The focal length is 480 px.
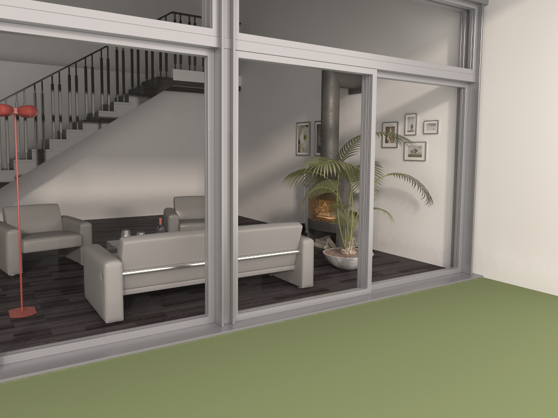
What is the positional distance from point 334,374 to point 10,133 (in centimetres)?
816

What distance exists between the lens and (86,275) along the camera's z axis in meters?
4.40

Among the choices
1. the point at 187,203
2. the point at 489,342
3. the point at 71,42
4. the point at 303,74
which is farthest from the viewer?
the point at 71,42

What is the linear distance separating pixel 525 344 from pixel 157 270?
2.97 m

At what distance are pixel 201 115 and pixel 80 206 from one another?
3.25 metres

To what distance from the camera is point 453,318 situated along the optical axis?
13.7ft

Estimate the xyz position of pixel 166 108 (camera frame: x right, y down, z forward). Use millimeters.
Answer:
(-2433, -1770, 10442)

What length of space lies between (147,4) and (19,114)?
7.96 meters

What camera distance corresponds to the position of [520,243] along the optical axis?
203 inches

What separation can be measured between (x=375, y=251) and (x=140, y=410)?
4.76 meters

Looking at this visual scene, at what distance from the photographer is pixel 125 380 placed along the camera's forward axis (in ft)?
9.86

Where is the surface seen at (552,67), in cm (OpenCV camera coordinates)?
(273, -123, 481)

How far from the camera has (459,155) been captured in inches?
220

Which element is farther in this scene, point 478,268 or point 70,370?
point 478,268

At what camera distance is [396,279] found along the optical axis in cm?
513

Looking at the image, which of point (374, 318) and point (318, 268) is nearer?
point (374, 318)

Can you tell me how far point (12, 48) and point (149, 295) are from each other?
7472mm

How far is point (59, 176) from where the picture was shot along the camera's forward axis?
939cm

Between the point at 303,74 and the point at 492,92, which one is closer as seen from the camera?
the point at 492,92

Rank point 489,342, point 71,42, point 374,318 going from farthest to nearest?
1. point 71,42
2. point 374,318
3. point 489,342

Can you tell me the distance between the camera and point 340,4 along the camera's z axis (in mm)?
7464

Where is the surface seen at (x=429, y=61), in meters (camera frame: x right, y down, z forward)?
(1.90, -1.62, 6.08)

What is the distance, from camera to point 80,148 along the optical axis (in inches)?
376
